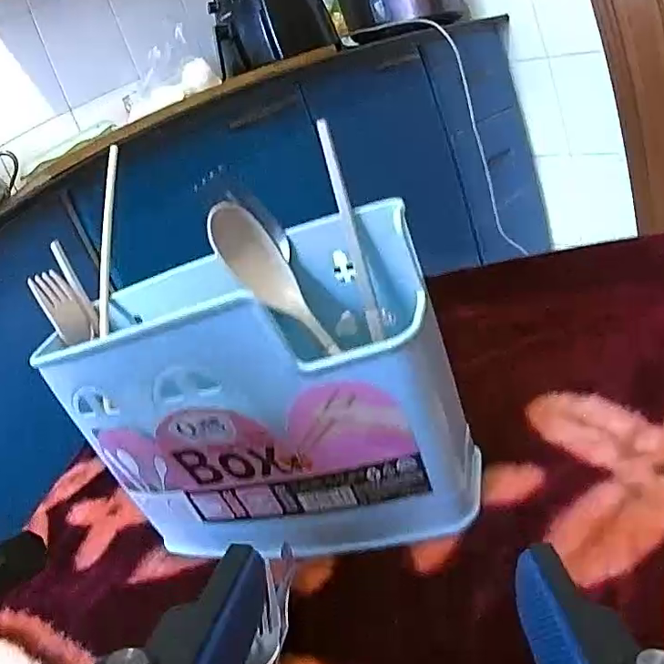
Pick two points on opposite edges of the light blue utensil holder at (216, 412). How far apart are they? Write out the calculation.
True span ≈ 15.6 cm
Opposite edges: (208, 256), (301, 555)
Apparent span = √((301 - 208)² + (555 - 256)²) = 313 px
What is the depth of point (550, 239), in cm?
163.5
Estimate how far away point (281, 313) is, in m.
0.235
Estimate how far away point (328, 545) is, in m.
0.270
